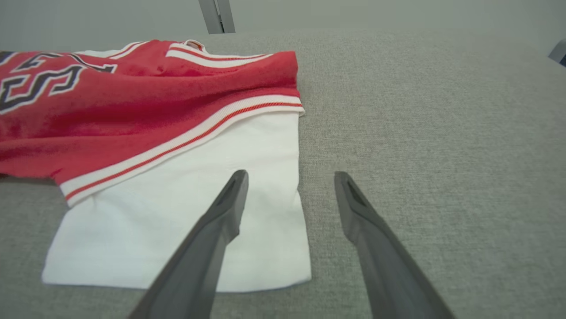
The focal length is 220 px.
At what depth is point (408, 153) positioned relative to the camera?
0.466ft

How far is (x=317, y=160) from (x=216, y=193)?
2.57 inches

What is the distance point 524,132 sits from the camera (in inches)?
5.97

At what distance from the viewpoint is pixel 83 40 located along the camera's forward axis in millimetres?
611

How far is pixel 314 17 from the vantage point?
0.560m

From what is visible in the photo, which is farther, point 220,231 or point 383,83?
point 383,83

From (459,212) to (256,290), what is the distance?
0.114 meters

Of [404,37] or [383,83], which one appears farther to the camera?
[404,37]

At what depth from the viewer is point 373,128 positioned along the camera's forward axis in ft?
0.519

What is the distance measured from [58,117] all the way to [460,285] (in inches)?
9.71

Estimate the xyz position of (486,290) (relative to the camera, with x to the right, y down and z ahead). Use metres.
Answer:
(0.092, 0.060, 0.094)

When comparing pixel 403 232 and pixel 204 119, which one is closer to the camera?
pixel 403 232

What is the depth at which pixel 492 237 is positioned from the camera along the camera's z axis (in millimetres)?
108

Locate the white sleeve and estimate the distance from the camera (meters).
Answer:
[176,213], 0.120 meters

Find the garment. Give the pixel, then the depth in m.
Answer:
(133, 110), 0.146 m

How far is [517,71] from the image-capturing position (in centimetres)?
21.0

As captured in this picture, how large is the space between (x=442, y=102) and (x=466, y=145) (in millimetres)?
47

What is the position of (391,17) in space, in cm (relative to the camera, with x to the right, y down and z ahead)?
(28.0, -35.8, 55.1)

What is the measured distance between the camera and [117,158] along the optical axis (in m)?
0.140
